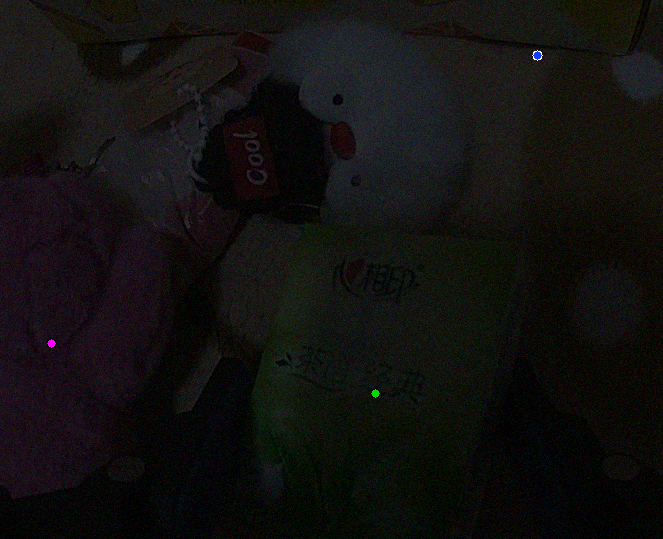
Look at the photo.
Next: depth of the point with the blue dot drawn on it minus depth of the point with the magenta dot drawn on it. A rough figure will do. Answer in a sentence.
With the point with the magenta dot drawn on it set to zero depth, the point with the blue dot drawn on it sits at 0.04 meters.
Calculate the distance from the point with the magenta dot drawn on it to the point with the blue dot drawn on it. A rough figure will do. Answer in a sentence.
A straight line from the point with the magenta dot drawn on it to the point with the blue dot drawn on it would be 0.16 meters long.
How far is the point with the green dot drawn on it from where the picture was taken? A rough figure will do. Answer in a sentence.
The camera is separated from the point with the green dot drawn on it by 0.09 meters.
